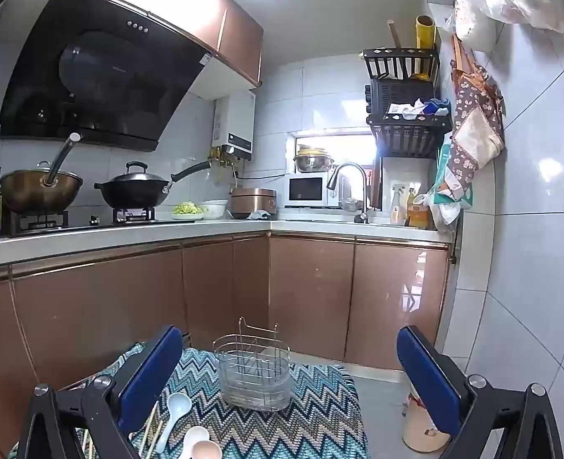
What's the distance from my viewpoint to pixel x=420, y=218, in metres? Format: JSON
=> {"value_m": 1.390}
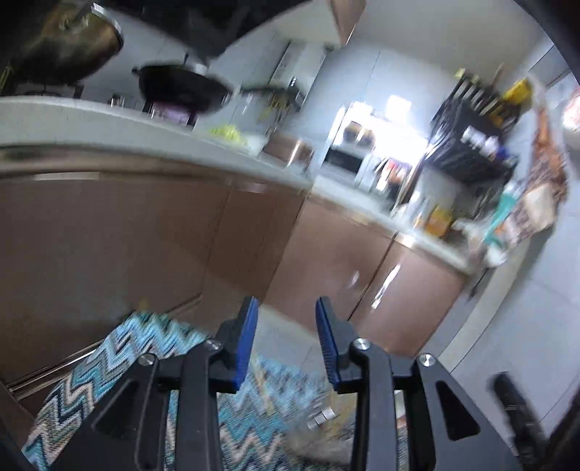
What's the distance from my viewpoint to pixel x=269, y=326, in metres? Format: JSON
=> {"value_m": 1.175}
